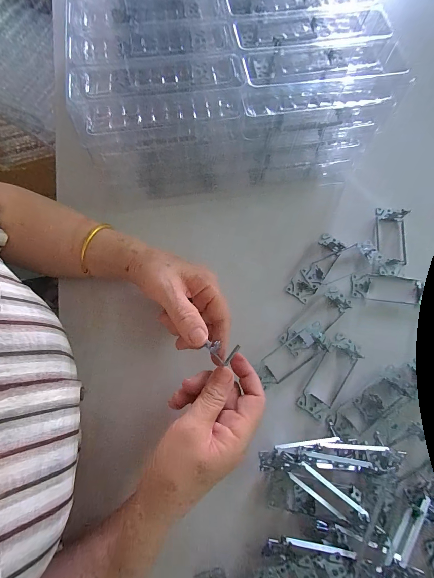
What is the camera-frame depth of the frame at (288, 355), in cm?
31.9
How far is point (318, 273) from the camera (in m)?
0.339
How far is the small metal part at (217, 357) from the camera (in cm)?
25.6
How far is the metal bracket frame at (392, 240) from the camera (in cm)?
35.6
